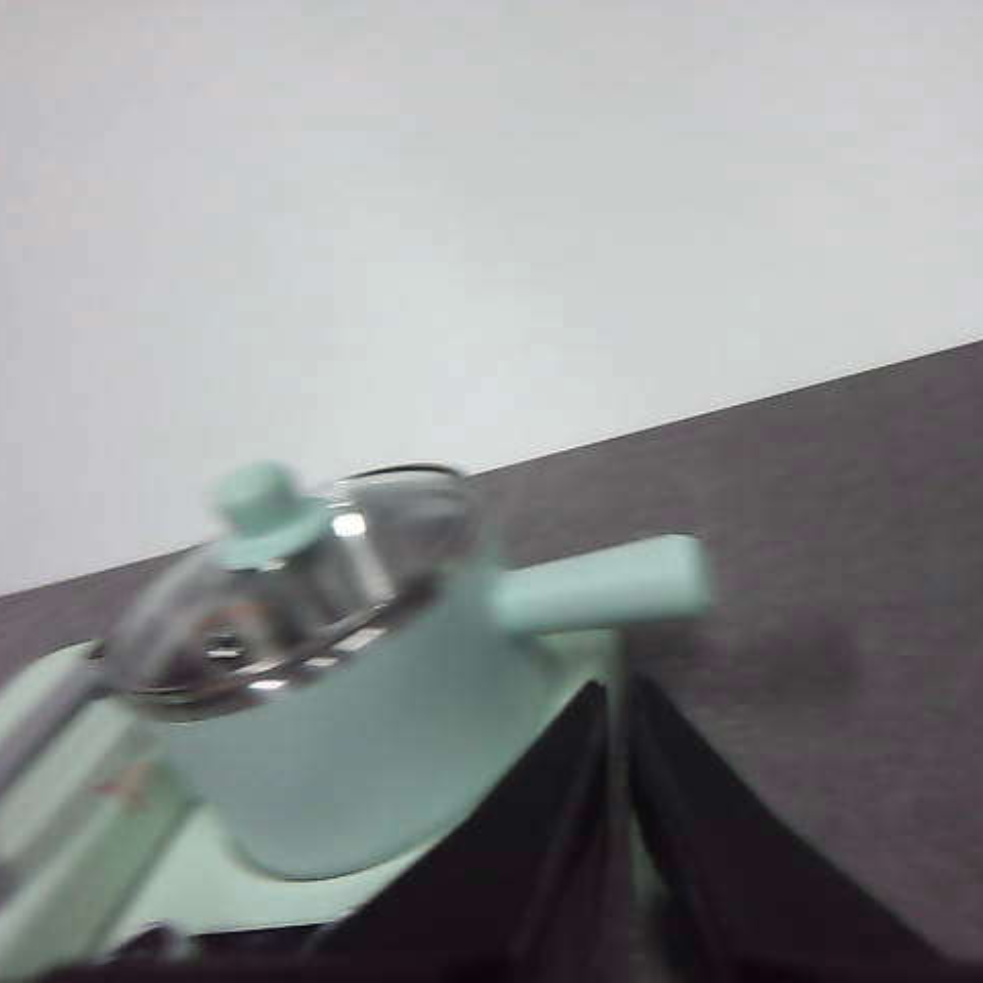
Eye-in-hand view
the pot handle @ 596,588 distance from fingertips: 8.8 in.
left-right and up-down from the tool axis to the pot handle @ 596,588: Left by 0.2 in / down by 3.5 in.
